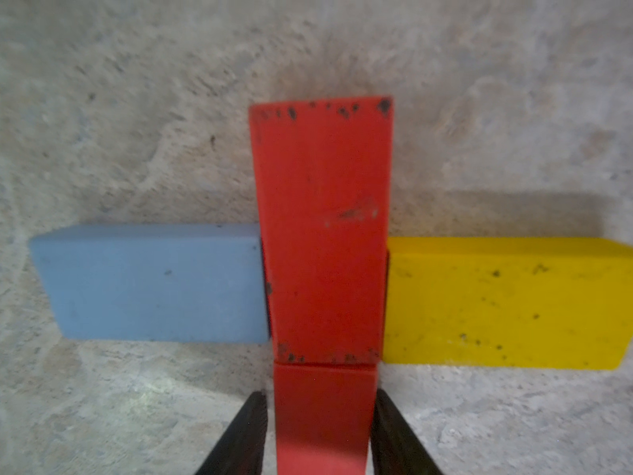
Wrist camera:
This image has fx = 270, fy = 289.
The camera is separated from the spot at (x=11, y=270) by 0.085 m.
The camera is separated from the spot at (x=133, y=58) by 0.064 m.
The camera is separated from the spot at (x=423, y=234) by 0.073 m.
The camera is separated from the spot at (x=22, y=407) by 0.104 m.
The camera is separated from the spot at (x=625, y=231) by 0.067 m.
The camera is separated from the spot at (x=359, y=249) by 0.060 m.
